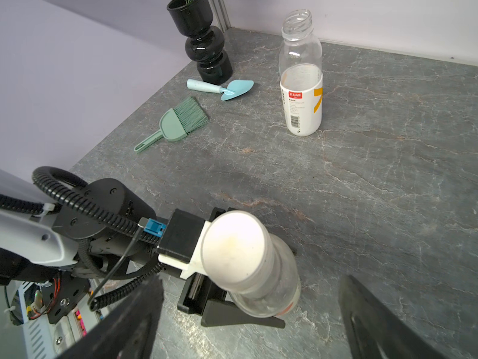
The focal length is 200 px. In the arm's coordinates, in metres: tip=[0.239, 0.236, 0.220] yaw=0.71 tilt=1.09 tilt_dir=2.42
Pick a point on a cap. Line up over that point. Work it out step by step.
Cap: at (234, 247)
Going straight down, the gripper lands at: (291, 311)
Offset right in the image ≈ -0.012 m
Offset up in the image ≈ 0.021 m
Image right, in the arm's axes = (cos(yaw), sin(yaw)) = (cos(0.71), sin(0.71)) = (0.758, 0.652)
Image up, in the arm's axes = (-sin(yaw), cos(yaw)) = (-0.652, 0.758)
Move = offset right * image right + offset up * image up = -0.012 * (0.758, 0.652) + 0.021 * (-0.652, 0.758) = (-0.023, 0.008) m
Goal = tip + move = (0.239, 0.236) + (-0.023, 0.008) = (0.216, 0.244) m
Distance to move = sqrt((-0.023)^2 + 0.008^2) = 0.024 m
Lined up before moving (within 0.02 m)? 0.024 >= 0.02, so no
